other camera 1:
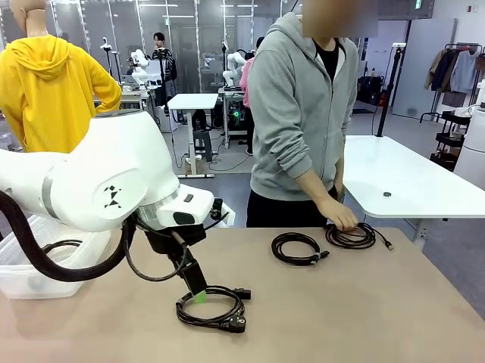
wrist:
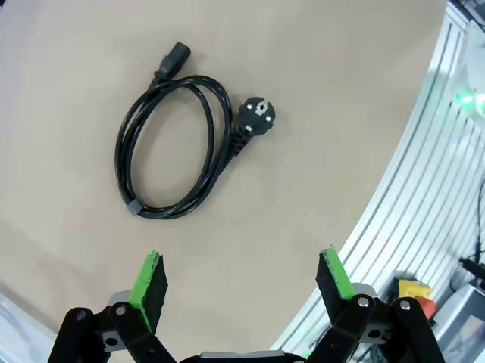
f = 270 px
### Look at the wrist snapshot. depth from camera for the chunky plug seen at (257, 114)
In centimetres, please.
24.8 cm.

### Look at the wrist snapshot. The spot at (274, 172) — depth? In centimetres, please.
29.0 cm.

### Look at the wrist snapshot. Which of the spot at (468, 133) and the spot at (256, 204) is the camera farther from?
The spot at (468, 133).

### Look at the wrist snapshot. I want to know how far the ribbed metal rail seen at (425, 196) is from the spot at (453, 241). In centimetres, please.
15.3 cm.

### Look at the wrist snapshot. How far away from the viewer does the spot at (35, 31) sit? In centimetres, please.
24.6 cm.

